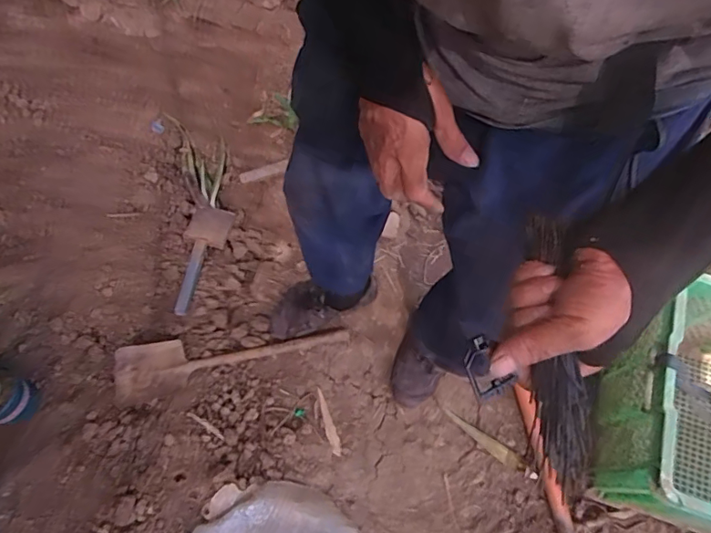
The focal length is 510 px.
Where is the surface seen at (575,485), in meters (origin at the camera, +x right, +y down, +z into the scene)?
(0.448, 0.444, 1.043)

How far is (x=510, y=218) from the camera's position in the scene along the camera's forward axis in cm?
49.7

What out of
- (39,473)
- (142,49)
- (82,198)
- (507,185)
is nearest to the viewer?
(507,185)

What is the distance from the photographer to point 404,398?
110.6cm

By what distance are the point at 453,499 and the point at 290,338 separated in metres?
0.484

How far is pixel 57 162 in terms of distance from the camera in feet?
4.138

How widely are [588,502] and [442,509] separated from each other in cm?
29.7

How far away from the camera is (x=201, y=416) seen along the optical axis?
106.6 cm

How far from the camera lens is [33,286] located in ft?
3.812

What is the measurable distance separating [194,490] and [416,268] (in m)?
0.668

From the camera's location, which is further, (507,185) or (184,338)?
(184,338)

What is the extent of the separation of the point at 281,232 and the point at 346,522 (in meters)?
0.660

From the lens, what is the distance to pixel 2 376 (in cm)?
104.4

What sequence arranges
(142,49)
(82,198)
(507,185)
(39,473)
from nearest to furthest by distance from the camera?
(507,185) → (39,473) → (82,198) → (142,49)

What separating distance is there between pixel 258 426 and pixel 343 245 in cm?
54.6

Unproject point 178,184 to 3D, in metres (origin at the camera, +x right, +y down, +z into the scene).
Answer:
(-0.470, -0.216, 1.360)

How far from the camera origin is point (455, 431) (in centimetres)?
111.6

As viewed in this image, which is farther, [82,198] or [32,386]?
[82,198]

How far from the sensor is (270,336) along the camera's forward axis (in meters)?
1.154

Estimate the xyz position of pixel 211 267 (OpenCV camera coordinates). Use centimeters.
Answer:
(-34.0, 0.3, 120.8)

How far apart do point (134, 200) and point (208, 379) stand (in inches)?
20.39

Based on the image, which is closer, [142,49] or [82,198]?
[82,198]

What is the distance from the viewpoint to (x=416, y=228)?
1.306m
